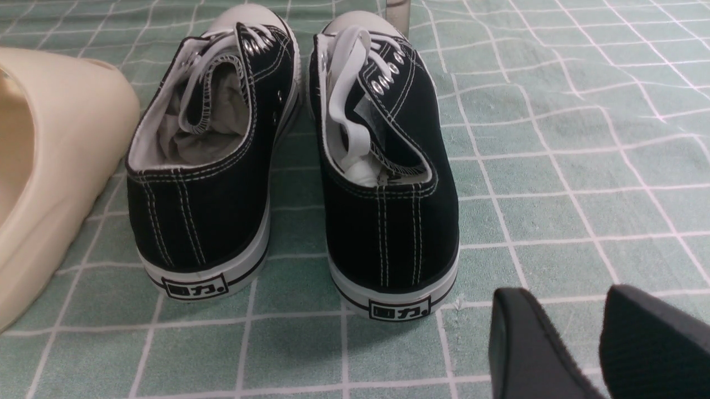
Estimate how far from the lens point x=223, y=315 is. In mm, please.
265
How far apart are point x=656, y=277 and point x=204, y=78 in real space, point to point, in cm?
26.1
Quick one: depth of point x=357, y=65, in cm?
25.1
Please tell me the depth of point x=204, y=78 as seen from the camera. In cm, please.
27.6
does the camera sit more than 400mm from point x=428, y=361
no
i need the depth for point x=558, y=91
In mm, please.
403
